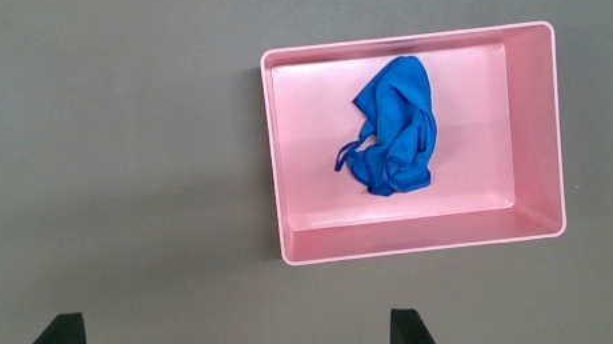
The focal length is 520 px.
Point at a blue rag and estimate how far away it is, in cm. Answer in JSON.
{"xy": [395, 103], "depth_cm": 62.4}
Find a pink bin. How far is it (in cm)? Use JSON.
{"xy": [496, 191], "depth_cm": 66.8}
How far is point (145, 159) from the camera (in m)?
0.67
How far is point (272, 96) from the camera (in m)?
0.66
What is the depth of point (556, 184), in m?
0.58
